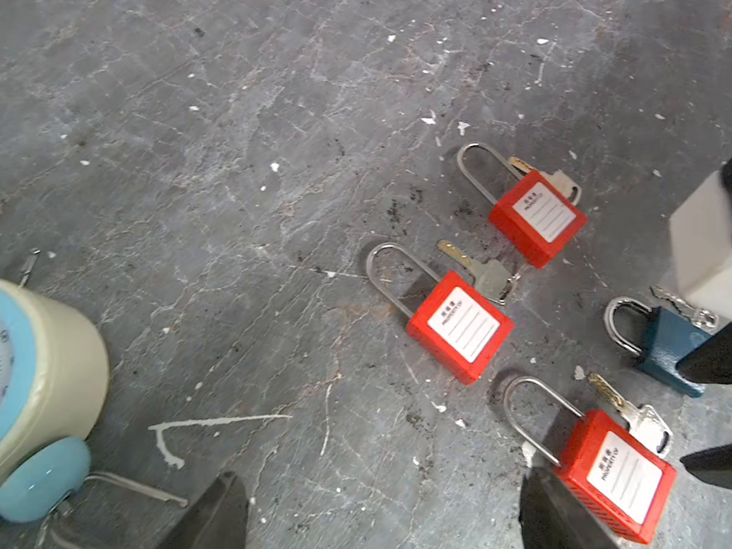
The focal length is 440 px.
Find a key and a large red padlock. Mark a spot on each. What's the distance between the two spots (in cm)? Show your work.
Key: at (491, 279), depth: about 26.7 cm
Large red padlock: at (535, 216), depth: about 26.7 cm
Difference in the image plane: about 4.4 cm
Depth difference = 26.7 - 26.7 = 0.0 cm
Straight-line distance = sqrt(difference in the image plane^2 + depth difference^2) = sqrt(4.4^2 + 0.0^2) = 4.4 cm
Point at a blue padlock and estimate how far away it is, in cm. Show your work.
Position in the image: (670, 339)
Opposite edges: (643, 371), (673, 313)
Apparent span = sqrt((673 - 643)^2 + (371 - 313)^2) = 65 px
Actual span: about 3.7 cm
Distance = focal length * actual span / apparent span = 440 * 3.7 / 65 = 25.0 cm
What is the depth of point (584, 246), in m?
0.286
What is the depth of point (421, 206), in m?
0.285
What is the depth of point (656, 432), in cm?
24.5
